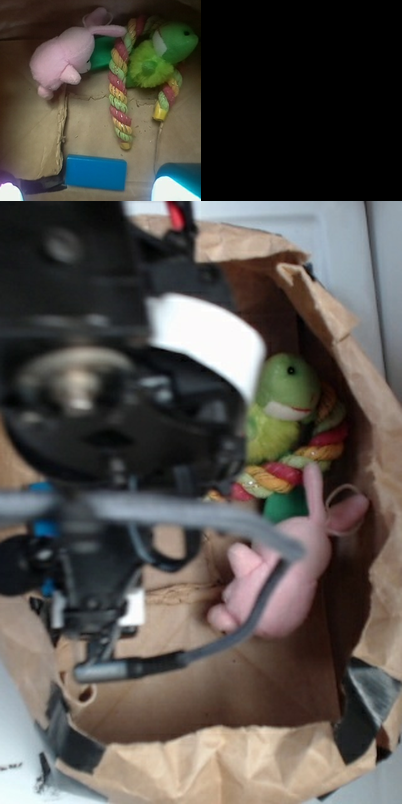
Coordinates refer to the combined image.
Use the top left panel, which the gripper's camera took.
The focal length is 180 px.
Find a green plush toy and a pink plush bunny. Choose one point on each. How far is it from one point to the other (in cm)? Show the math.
Green plush toy: pixel (162, 58), depth ≈ 15.4 cm
Pink plush bunny: pixel (62, 58), depth ≈ 15.5 cm
Difference in the image plane ≈ 8.7 cm
Depth difference = 15.5 − 15.4 = 0.1 cm
Distance = √(difference in the image plane² + depth difference²) = √(8.7² + 0.1²) = 8.7 cm
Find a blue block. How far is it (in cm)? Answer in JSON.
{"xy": [95, 172], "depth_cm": 18.9}
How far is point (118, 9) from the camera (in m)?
0.17
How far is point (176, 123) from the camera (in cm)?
19.1
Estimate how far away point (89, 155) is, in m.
0.20
